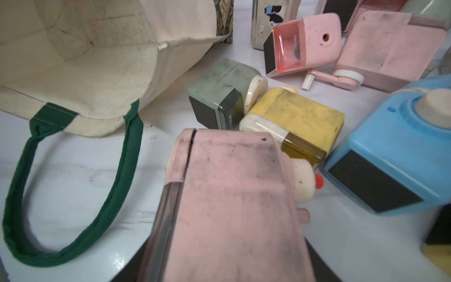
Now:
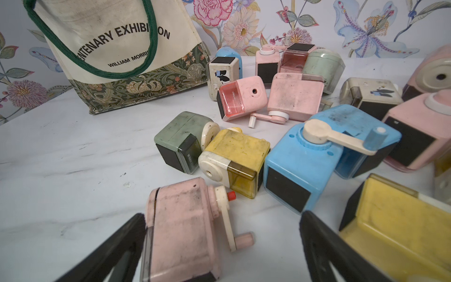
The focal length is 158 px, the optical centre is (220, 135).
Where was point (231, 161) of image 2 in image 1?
[289, 133]
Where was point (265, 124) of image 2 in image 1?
[323, 87]
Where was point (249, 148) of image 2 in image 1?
[315, 118]
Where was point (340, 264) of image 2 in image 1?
on the gripper
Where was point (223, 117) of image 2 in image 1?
[269, 71]
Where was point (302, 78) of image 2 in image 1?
[410, 22]
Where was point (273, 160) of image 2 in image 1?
[361, 142]
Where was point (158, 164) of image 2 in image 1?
[187, 121]
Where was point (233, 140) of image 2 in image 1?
[290, 104]
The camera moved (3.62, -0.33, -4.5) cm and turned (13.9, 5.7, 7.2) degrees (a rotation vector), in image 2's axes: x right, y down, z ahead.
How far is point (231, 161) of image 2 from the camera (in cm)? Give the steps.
Match in image 1: (289, 133)
Lens distortion: small
Corrected for the turn = (289, 133) rotated by (-13.9, -5.7, -7.2) degrees = (274, 164)
Disparity in x = 274 - 231 = 43 px
Pixels from centre = 274 - 220 = 54 px
Depth = (focal length * move right - pixels from centre * move ahead) / disparity = (158 * 3.62 - 54 * (-4.5)) / 43 = (571.96 - (-243)) / 43 = 814.96 / 43 = 19.0 cm
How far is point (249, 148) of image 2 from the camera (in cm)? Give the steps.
Match in image 1: (315, 118)
Lens distortion: small
Corrected for the turn = (315, 118) rotated by (-13.9, -5.7, -7.2) degrees = (294, 146)
Disparity in x = 294 - 249 = 45 px
Pixels from centre = 294 - 220 = 74 px
Depth = (focal length * move right - pixels from centre * move ahead) / disparity = (158 * 3.62 - 74 * (-4.5)) / 45 = (571.96 - (-333)) / 45 = 904.96 / 45 = 20.1 cm
